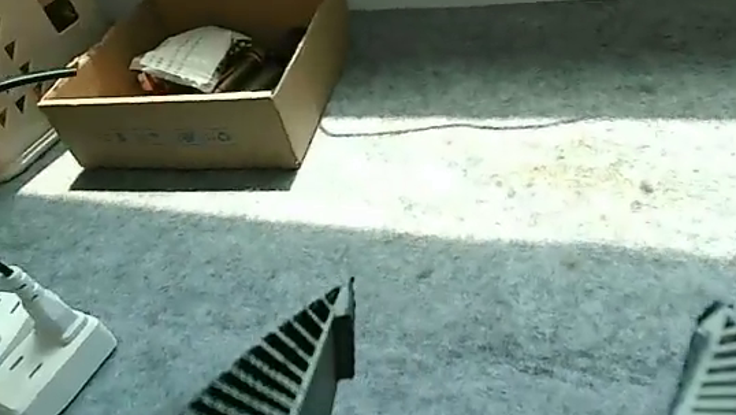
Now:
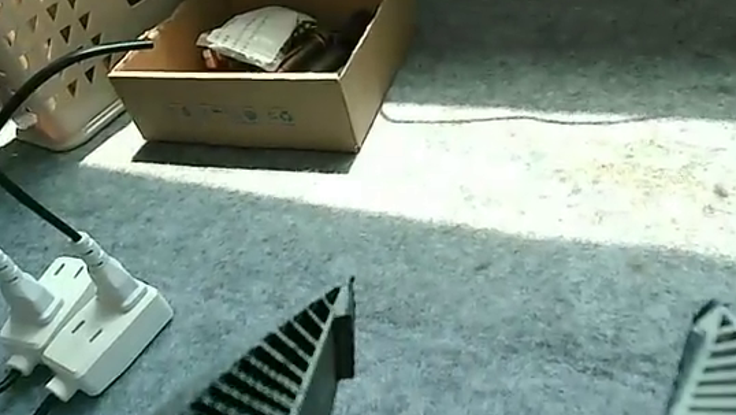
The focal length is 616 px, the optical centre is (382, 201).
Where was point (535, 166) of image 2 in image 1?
[472, 172]
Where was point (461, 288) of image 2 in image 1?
[405, 297]
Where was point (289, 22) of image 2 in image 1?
[223, 42]
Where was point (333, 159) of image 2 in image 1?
[274, 176]
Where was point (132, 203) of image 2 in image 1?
[70, 232]
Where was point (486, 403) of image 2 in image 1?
[432, 409]
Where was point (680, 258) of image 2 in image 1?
[611, 253]
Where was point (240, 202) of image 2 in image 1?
[182, 224]
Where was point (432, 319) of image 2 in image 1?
[377, 330]
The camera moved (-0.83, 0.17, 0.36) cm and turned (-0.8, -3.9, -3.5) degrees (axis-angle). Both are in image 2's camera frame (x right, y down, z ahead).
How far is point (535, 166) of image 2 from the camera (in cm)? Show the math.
Same point in image 1: (472, 172)
Lens distortion: small
Without the rotation = (472, 172) rotated by (0.8, 3.9, 3.5) degrees = (517, 170)
Shift in x = 517 - 535 = -18 px
Pixels from centre = 517 - 382 = 135 px
Depth = (focal length * move right - pixels from centre * move ahead) / shift = (616 * (-0.83) - 135 * 0.36) / (-18) = (-511.28 - 48.6) / (-18) = -559.88 / (-18) = 31.1 cm
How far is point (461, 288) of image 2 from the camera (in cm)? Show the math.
Same point in image 1: (405, 297)
Lens distortion: small
Without the rotation = (405, 297) rotated by (0.8, 3.9, 3.5) degrees = (441, 291)
Shift in x = 441 - 461 = -20 px
Pixels from centre = 441 - 382 = 59 px
Depth = (focal length * move right - pixels from centre * move ahead) / shift = (616 * (-0.83) - 59 * 0.36) / (-20) = (-511.28 - 21.24) / (-20) = -532.52 / (-20) = 26.6 cm
